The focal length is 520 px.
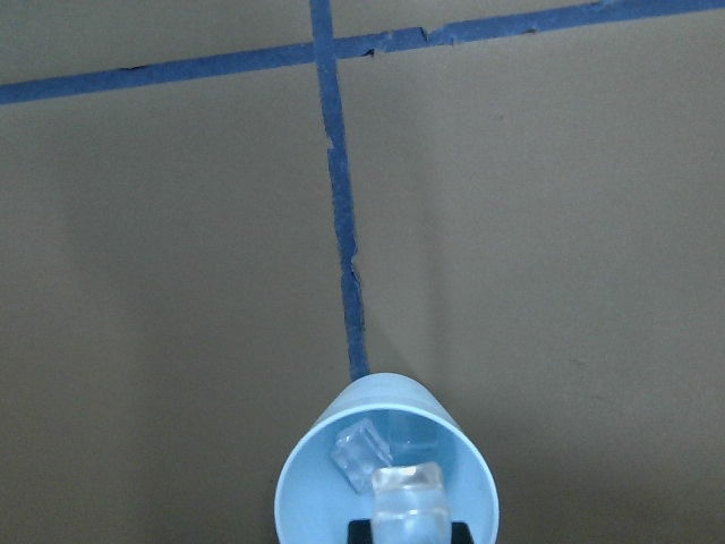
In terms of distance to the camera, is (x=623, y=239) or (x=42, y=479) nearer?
(x=623, y=239)

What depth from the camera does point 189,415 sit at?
269mm

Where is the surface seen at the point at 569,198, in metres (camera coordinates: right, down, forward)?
(0.099, -0.034, 0.252)

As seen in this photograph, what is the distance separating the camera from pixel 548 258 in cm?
25.4

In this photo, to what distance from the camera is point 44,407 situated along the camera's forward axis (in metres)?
0.27

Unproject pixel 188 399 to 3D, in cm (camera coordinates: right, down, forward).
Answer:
(-9.0, 6.6, 26.8)

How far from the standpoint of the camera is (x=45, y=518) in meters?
0.28

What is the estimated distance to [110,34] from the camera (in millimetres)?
259

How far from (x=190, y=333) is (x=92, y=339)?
0.170 ft

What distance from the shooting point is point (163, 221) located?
26.3 cm

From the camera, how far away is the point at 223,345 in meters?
0.27

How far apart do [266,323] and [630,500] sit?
20.1 centimetres

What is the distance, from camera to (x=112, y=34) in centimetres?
25.8

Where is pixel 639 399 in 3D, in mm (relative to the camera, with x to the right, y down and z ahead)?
(135, 63, 256)

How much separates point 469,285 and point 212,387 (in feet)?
0.46

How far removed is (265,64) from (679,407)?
26.2 centimetres

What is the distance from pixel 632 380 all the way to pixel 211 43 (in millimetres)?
264

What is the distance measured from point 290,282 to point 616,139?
0.562 feet

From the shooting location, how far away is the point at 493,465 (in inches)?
10.30
